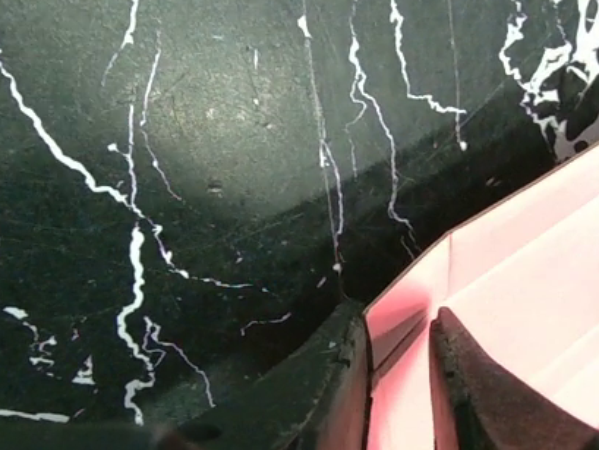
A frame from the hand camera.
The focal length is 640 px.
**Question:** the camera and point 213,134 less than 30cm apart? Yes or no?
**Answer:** Yes

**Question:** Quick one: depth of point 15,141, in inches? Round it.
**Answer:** Roughly 4in

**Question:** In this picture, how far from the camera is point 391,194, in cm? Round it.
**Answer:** Roughly 16cm

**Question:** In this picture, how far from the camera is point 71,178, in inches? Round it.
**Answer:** Roughly 5in

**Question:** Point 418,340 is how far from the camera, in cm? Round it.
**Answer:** Roughly 16cm

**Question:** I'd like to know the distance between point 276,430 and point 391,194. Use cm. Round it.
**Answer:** Roughly 9cm

